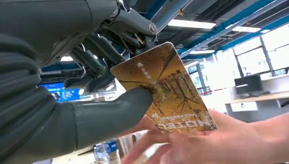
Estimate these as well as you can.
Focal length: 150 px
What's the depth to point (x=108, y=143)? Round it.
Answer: 0.74 metres
